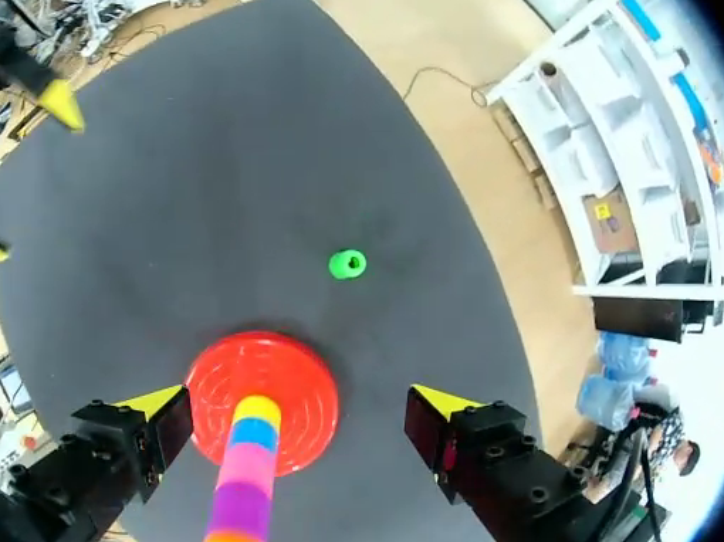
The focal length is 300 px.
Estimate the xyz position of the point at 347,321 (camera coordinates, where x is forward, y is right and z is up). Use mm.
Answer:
(314, -15, -53)

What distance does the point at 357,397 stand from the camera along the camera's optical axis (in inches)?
12.32

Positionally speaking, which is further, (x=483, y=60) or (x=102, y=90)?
(x=483, y=60)

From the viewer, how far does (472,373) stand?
1.153 feet

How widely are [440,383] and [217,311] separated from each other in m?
0.269

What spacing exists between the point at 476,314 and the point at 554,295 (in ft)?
4.269

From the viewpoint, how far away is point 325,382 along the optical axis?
0.285 m

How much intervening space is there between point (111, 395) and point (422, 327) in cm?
37.9

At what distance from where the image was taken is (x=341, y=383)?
1.014 feet

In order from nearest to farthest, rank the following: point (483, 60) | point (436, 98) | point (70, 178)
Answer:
point (70, 178) < point (436, 98) < point (483, 60)

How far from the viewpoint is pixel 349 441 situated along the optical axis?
309 mm

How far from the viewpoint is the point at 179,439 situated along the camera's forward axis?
77mm

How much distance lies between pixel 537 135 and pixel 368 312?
1.370 meters

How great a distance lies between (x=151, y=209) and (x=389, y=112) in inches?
11.97

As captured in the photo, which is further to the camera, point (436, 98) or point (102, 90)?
point (436, 98)

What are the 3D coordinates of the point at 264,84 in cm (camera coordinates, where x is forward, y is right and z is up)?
(30.2, -10.7, 23.1)

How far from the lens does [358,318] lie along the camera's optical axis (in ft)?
1.040

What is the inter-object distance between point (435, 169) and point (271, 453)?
344 mm

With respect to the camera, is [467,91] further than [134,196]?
Yes

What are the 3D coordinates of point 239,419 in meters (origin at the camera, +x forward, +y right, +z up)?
(0.219, -0.101, -0.128)

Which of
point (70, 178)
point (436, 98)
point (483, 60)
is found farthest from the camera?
point (483, 60)

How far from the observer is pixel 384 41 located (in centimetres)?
117.4

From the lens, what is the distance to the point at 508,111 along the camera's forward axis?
1.238 m
